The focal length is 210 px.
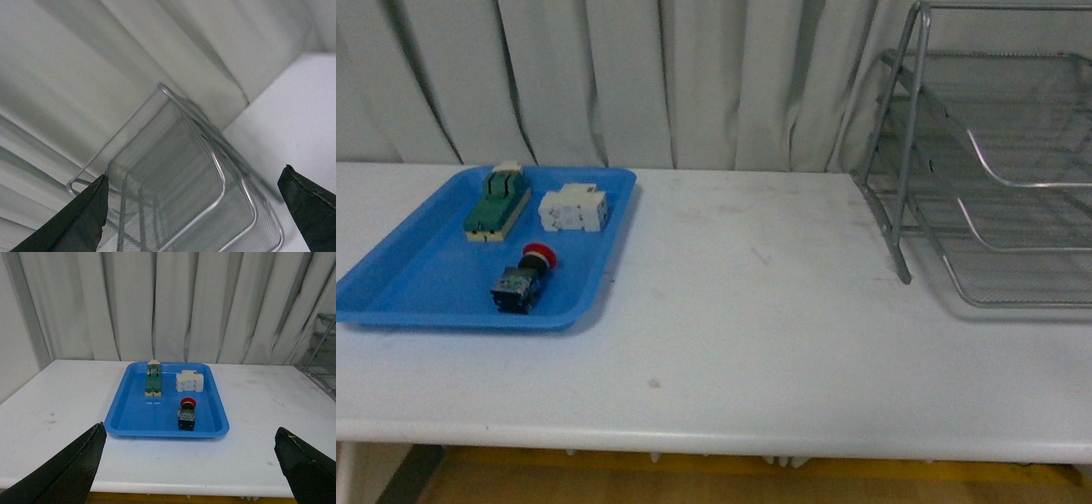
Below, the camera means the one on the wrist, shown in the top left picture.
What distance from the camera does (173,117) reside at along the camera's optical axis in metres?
0.544

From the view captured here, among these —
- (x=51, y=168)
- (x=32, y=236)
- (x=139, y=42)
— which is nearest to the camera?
(x=32, y=236)

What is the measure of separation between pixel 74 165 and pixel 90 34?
12.34 inches

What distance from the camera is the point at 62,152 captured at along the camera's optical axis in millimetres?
499

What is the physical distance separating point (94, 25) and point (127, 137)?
10.55 inches

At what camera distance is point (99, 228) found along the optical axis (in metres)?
0.087

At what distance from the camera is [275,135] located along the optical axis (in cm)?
45.1

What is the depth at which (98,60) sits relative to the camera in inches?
17.86

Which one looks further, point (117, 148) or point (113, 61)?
point (117, 148)

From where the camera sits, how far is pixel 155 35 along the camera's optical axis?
0.429m

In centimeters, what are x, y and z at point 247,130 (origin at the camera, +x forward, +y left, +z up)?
(51.4, -19.5, -0.5)

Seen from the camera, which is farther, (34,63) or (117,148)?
(117,148)

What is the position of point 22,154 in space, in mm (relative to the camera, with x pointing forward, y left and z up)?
(471, 333, -60)

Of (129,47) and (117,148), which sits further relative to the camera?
(117,148)

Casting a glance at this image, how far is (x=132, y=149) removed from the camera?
0.567 m

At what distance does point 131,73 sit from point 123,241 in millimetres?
350

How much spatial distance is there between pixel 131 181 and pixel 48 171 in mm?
213

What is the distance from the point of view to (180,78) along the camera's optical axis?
0.491 meters

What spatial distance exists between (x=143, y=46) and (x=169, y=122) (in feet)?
0.667

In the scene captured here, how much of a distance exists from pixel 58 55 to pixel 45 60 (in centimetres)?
2.8

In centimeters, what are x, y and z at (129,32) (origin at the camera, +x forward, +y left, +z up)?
(44.1, 8.2, 20.3)

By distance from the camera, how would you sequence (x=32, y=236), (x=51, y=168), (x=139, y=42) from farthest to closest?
(x=51, y=168), (x=139, y=42), (x=32, y=236)

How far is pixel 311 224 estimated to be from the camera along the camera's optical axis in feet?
0.263
